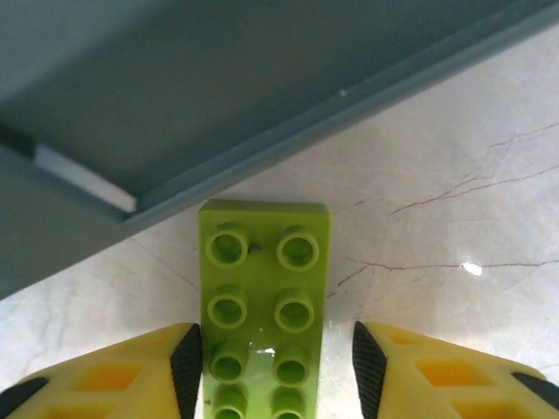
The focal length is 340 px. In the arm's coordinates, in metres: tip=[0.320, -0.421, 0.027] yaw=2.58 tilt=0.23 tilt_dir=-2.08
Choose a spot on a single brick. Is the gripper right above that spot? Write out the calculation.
Single brick: pixel (262, 305)
Where the gripper would land: (277, 340)
Error right in the image ≈ -0.004 m
Error up in the image ≈ 0.013 m
Image right, in the arm's axes = (cos(yaw), sin(yaw)) = (cos(2.58), sin(2.58)) = (-0.846, 0.533)
Image up, in the arm's axes = (-sin(yaw), cos(yaw)) = (-0.533, -0.846)
Move = error right · image right + error up · image up = -0.004 · (-0.846, 0.533) + 0.013 · (-0.533, -0.846) = (-0.004, -0.013) m
Target = tip + move = (0.320, -0.421) + (-0.004, -0.013) = (0.316, -0.434) m
Distance to move = √((-0.004)² + (-0.013)²) = 0.014 m
Lined up (within 0.02 m)? 0.014 < 0.02, so yes
